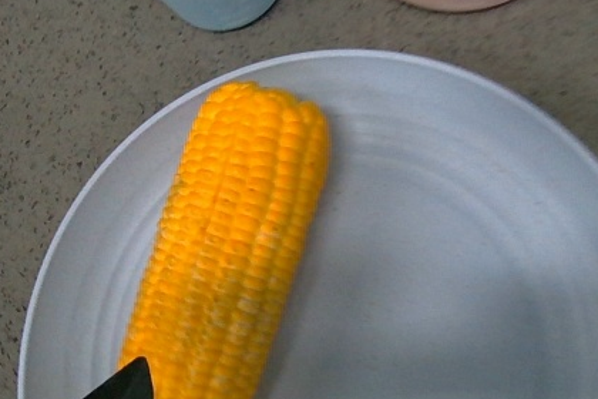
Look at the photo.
The corn at x=229, y=297 within 6cm of the fingers' ends?
a. No
b. Yes
-> a.
